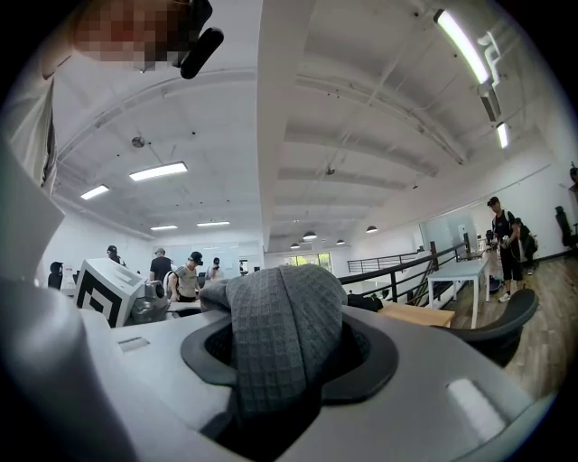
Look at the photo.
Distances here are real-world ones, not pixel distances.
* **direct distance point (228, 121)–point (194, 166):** 5.5ft.
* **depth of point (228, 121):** 6.5ft.
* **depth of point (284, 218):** 20.5ft.
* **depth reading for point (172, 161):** 8.4ft.
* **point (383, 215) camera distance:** 19.5ft.
